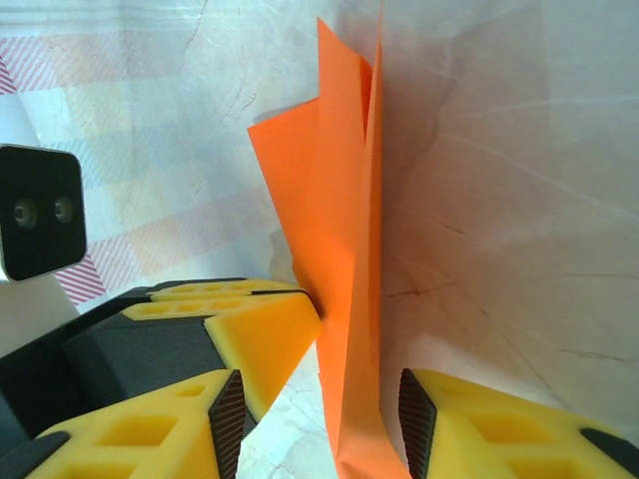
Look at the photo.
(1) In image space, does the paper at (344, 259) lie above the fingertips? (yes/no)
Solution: Yes.
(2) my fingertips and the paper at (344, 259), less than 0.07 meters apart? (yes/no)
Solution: Yes.
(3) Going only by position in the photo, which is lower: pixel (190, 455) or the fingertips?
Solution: Pixel (190, 455).
